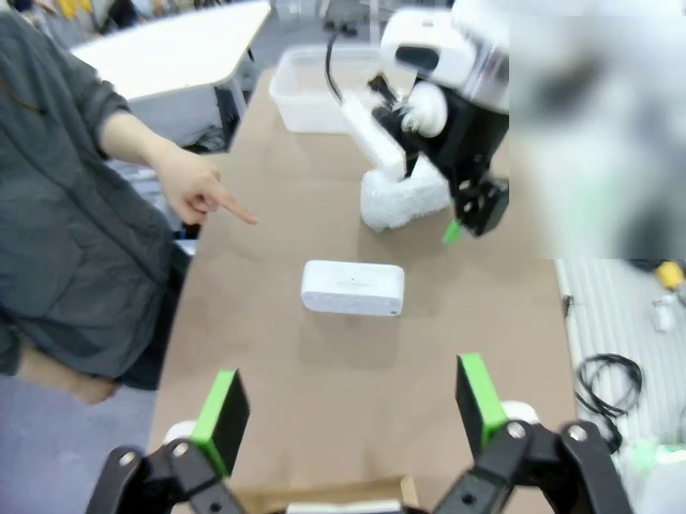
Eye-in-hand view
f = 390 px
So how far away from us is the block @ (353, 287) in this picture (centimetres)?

49.9 centimetres, roughly.

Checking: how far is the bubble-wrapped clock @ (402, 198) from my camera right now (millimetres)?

573 millimetres, roughly.

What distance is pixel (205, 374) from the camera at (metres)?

Approximately 0.516 metres.

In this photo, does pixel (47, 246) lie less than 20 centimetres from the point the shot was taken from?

Nope

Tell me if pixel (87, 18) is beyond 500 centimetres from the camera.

Nope

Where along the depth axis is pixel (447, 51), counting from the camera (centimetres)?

Estimated at 23.9 centimetres.

